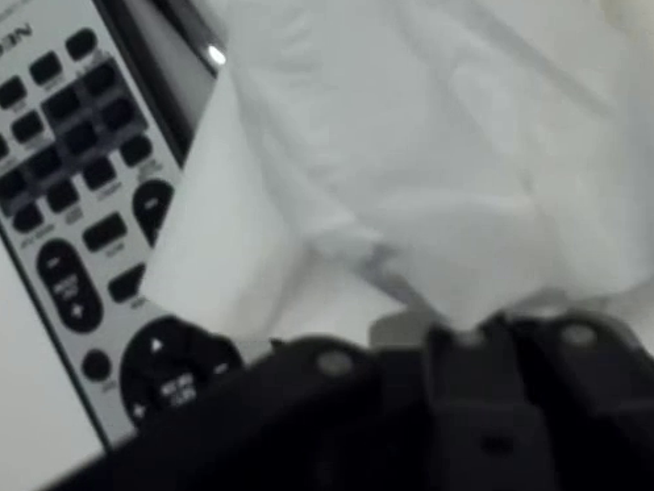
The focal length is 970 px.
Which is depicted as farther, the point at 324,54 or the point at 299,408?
the point at 324,54

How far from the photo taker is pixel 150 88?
202 millimetres

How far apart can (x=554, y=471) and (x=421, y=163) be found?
5.5cm

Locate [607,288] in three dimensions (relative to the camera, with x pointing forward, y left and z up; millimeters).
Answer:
(139, -40, -6)

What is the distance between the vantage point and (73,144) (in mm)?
203

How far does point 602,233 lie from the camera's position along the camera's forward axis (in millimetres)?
139

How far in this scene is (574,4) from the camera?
14.3cm

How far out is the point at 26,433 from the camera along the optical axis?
0.786 feet

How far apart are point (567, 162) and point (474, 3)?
0.027 metres

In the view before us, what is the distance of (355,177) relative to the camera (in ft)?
0.460

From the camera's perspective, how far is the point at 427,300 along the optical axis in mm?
141

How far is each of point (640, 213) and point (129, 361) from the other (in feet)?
0.359

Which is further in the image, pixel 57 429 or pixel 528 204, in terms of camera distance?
pixel 57 429

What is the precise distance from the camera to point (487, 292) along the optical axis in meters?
0.139

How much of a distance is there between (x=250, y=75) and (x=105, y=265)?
0.244 ft

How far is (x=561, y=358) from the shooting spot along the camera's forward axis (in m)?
0.125

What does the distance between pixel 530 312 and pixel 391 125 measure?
0.033 metres

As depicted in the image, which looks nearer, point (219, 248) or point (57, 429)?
point (219, 248)

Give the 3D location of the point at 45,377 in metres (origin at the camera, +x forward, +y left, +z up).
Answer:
(0.237, 0.069, -0.032)

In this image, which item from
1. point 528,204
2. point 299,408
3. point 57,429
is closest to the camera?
point 299,408

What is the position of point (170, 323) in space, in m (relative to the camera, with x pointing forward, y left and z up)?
(0.197, 0.032, -0.016)

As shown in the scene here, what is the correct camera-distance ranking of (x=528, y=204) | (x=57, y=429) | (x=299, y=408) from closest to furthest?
(x=299, y=408), (x=528, y=204), (x=57, y=429)

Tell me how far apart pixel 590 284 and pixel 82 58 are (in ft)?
0.388
